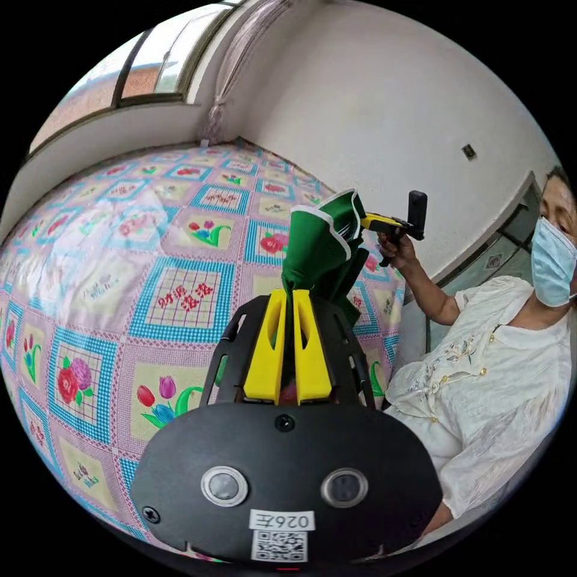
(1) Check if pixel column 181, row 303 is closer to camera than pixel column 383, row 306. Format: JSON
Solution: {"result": true}
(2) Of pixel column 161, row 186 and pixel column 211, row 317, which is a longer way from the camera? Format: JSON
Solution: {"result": "pixel column 161, row 186"}
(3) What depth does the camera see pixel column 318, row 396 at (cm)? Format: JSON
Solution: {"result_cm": 6.2}
